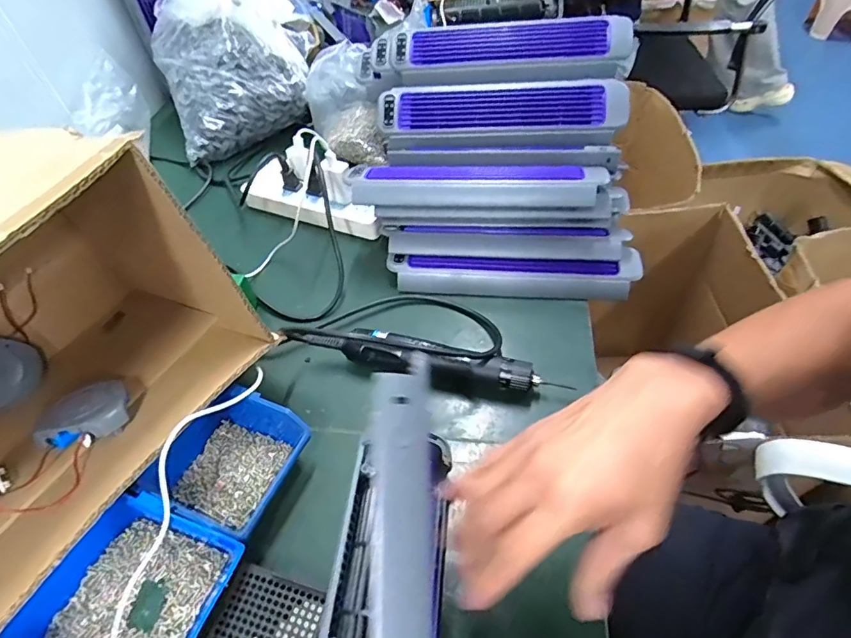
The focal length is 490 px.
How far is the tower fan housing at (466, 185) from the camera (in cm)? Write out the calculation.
Endpoints: (351, 183), (608, 183)
Physical size ≈ 30.3 cm
Size in pixels = 608 - 351 = 257 px
Distance = focal length * physical size / size in pixels = 490 * 30.3 / 257 = 57.8 cm
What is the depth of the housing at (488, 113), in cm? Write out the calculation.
Endpoints: (379, 119), (630, 111)
Physical size ≈ 31.5 cm
Size in pixels = sqrt((630 - 379)^2 + (119 - 111)^2) = 251 px
Distance = focal length * physical size / size in pixels = 490 * 31.5 / 251 = 61.5 cm
